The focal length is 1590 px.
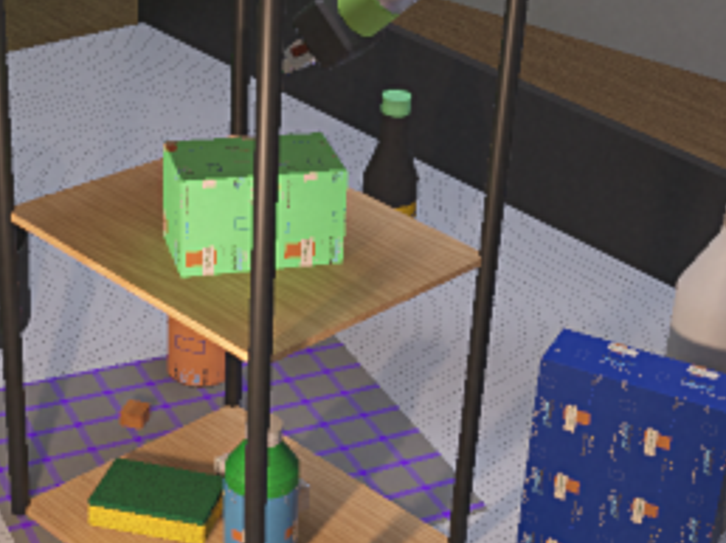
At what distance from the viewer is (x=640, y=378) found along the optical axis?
1.244 meters

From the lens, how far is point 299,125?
2154mm

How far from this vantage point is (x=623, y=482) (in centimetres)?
127.8

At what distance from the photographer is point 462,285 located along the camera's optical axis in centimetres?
179.2

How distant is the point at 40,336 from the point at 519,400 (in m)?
0.489

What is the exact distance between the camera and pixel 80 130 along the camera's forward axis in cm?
209.2

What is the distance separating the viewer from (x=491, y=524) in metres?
1.410

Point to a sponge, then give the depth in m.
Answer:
(158, 502), 1.361 m

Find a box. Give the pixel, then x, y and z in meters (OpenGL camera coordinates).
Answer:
[628,471], at (0.215, -0.162, -1.271)

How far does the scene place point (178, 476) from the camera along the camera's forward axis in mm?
1393

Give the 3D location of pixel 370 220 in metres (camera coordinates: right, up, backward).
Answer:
(0.006, 0.041, -1.278)

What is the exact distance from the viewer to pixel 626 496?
4.208 feet

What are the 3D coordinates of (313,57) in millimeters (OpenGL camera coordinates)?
(-45, 197, -1475)
